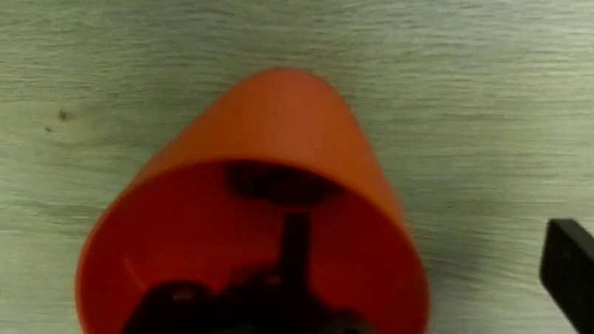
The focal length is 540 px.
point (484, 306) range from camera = 28.1cm
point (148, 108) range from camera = 24.6cm
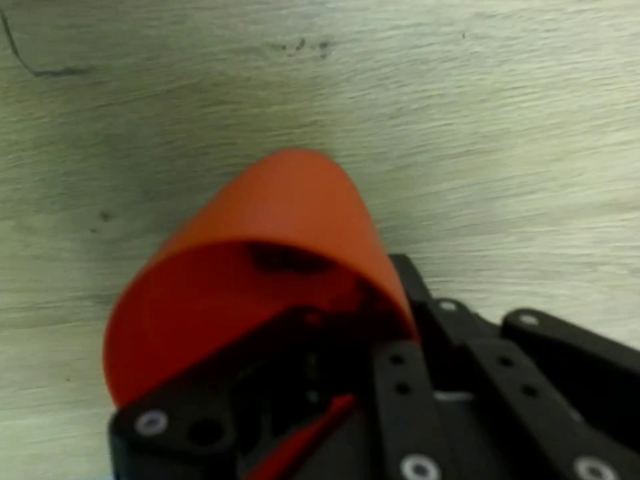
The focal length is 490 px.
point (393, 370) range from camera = 9.5cm
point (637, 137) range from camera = 26.2cm
